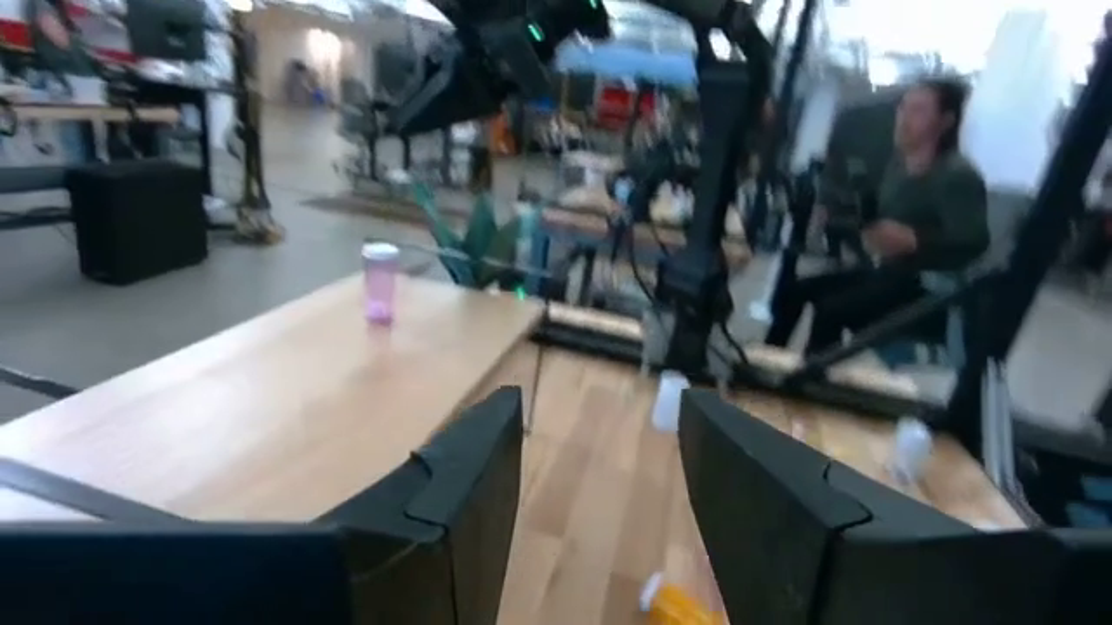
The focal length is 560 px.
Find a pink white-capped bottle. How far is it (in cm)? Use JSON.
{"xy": [379, 252], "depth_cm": 44.1}
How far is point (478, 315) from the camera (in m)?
0.500
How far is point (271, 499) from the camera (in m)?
0.256
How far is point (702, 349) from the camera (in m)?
0.788
